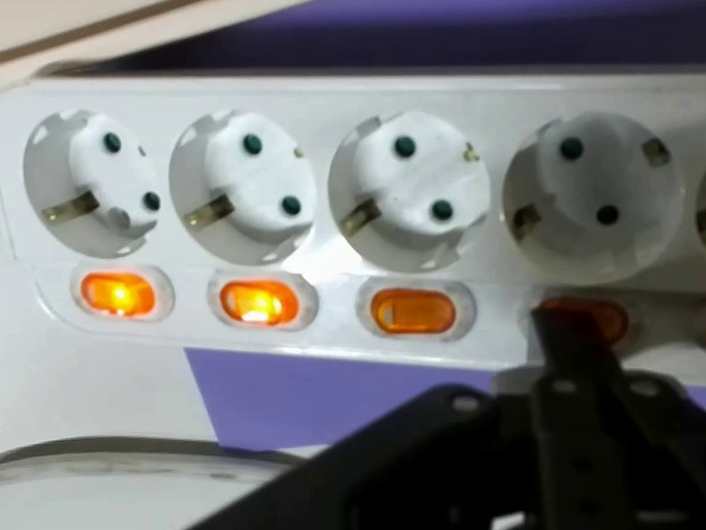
If you measured from the camera, would the spot at x=560, y=115 or the spot at x=57, y=161 be closer? Answer in a sentence. -> Of the spot at x=560, y=115 and the spot at x=57, y=161, the shallower in depth is the spot at x=560, y=115.
If you measured from the camera, would the spot at x=171, y=407 or the spot at x=671, y=215 be closer? Answer in a sentence. -> Of the spot at x=171, y=407 and the spot at x=671, y=215, the shallower in depth is the spot at x=671, y=215.
If you measured from the camera, would the spot at x=350, y=155 or the spot at x=178, y=403 be closer? Answer in a sentence. -> Of the spot at x=350, y=155 and the spot at x=178, y=403, the shallower in depth is the spot at x=350, y=155.
How much distance separates the camera from the spot at x=362, y=168? Round it. Answer in a sentence. -> The photo places the spot at x=362, y=168 at a depth of 0.19 meters.
